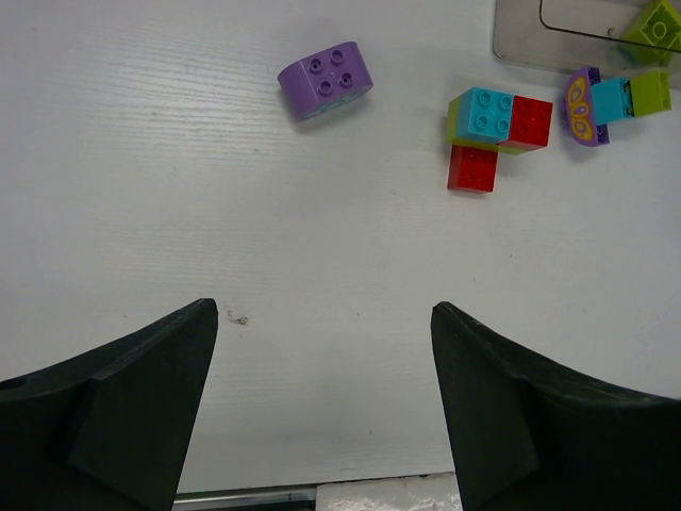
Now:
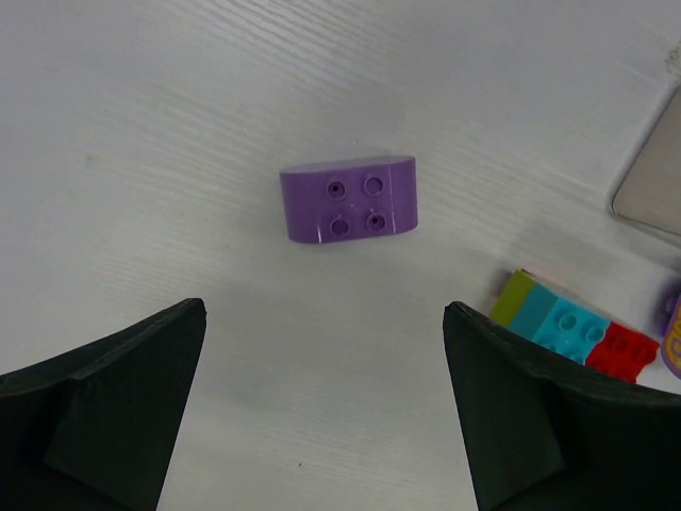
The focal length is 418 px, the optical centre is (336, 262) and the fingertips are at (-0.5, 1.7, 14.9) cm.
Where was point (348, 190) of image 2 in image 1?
[323, 63]
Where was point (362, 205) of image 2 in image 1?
[334, 70]
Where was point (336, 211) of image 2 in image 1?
[320, 78]
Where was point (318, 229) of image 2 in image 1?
[313, 91]
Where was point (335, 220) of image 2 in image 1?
[321, 82]
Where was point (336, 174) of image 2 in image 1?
[312, 55]
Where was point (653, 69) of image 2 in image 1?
out of view
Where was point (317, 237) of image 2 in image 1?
[315, 97]
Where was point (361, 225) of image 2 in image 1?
[337, 82]
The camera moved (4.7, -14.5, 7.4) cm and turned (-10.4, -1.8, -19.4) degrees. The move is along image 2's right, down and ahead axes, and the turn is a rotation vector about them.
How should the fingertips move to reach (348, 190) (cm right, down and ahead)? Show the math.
In image 1: (323, 63)
Lens distortion: small
With the camera's turn undone = (323, 63) rotated by (10.4, 1.8, 19.4) degrees = (423, -29)
Shift in y = -29 − 190 = -219 px
Pixels from centre = -29 − 262 = -291 px
Depth = (focal length × move down − pixels from centre × move ahead) / shift = (418 × (-14.5) − (-291) × 7.4) / (-219) = (-6061 − (-2153.4)) / (-219) = -3907.6 / (-219) = 17.8 cm
Right of the camera = (x − centre x) × depth / focal length = (348 − 336) × 17.8 / 418 = 0.5 cm
Down from the camera = (y − centre y) × depth / focal length = (190 − 262) × 17.8 / 418 = -3.1 cm
Offset = (right, down, depth) − fingertips = (0.5, -3.1, 17.8) − (-0.5, 1.7, 14.9) = (1.0, -4.8, 2.9) cm
Between the fingers? no
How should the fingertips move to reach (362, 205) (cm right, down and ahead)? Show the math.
In image 1: (334, 70)
Lens distortion: small
With the camera's turn undone = (334, 70) rotated by (10.4, 1.8, 19.4) degrees = (432, -16)
Shift in y = -16 − 205 = -221 px
Pixels from centre = -16 − 262 = -278 px
Depth = (focal length × move down − pixels from centre × move ahead) / shift = (418 × (-14.5) − (-278) × 7.4) / (-221) = (-6061 − (-2057.2)) / (-221) = -4003.8 / (-221) = 18.1 cm
Right of the camera = (x − centre x) × depth / focal length = (362 − 336) × 18.1 / 418 = 1.1 cm
Down from the camera = (y − centre y) × depth / focal length = (205 − 262) × 18.1 / 418 = -2.5 cm
Offset = (right, down, depth) − fingertips = (1.1, -2.5, 18.1) − (-0.5, 1.7, 14.9) = (1.6, -4.2, 3.2) cm
Between the fingers? no
